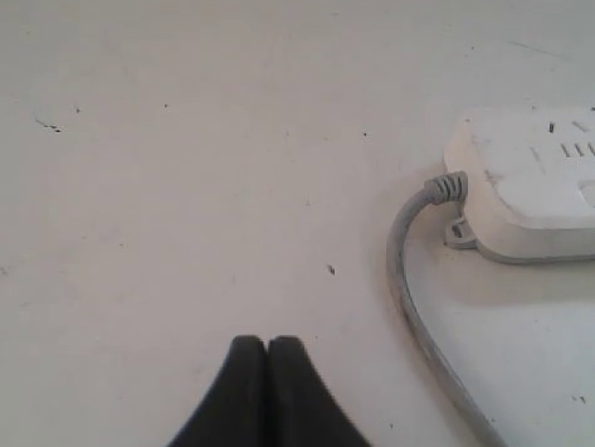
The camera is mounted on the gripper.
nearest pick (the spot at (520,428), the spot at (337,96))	spot at (520,428)
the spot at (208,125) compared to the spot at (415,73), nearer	spot at (208,125)
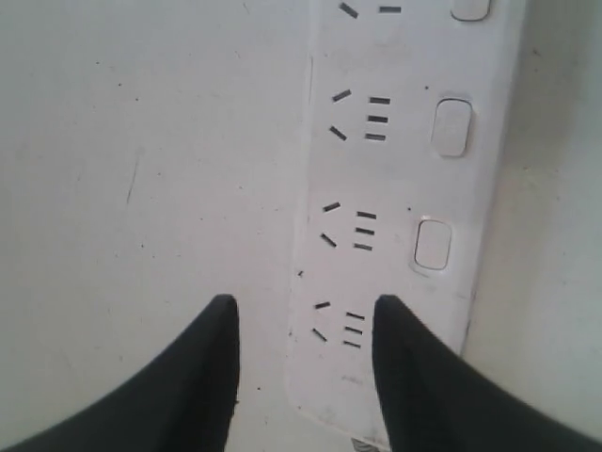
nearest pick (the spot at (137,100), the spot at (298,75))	spot at (298,75)
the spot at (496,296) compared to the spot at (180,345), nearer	spot at (180,345)
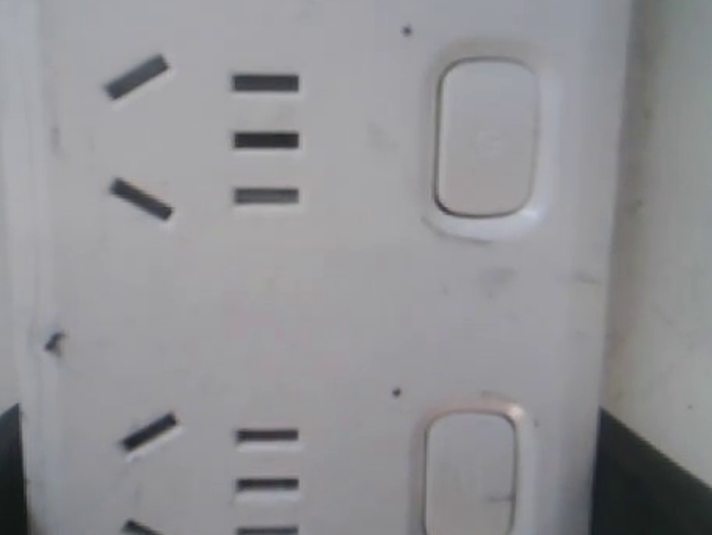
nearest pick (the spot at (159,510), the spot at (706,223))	spot at (159,510)
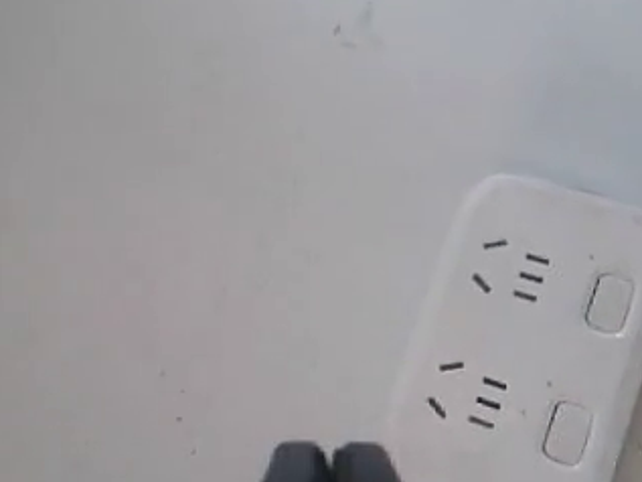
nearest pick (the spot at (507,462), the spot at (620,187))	spot at (507,462)
